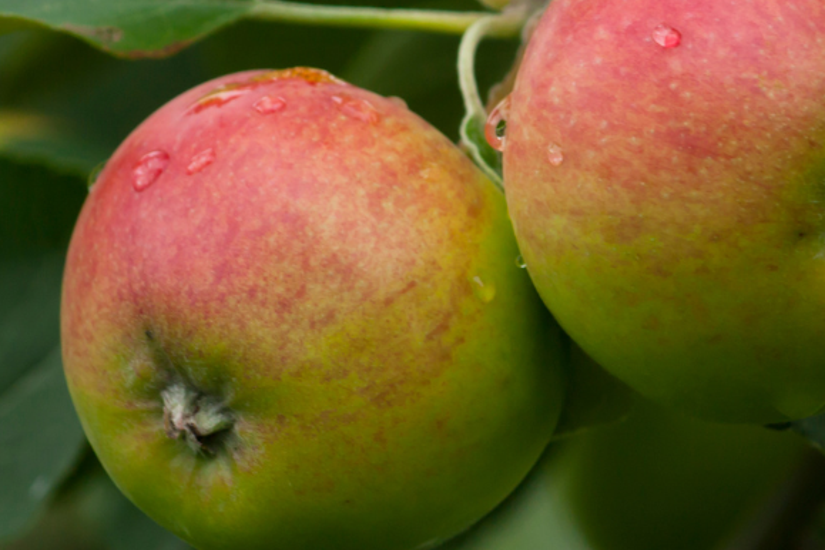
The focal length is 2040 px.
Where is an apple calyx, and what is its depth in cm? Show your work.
Position in the image: (197, 419)
Edges: (163, 388), (225, 446)
Span in pixels = √((225 - 163)² + (446 - 388)²) = 85 px
Physical span ≈ 1.1 cm
Distance = focal length · physical span / span in pixels = 2040 · 1.1 / 85 = 26.4 cm
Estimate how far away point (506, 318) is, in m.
0.267
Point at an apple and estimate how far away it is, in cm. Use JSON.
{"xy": [760, 153], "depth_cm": 24.4}
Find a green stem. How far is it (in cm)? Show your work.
Position in the image: (366, 16)
Edges: (250, 13), (483, 16)
Span in pixels = √((483 - 250)² + (16 - 13)²) = 233 px
Physical span ≈ 3.4 cm
Distance = focal length · physical span / span in pixels = 2040 · 3.4 / 233 = 29.8 cm
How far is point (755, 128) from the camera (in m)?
0.244
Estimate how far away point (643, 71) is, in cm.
25.0
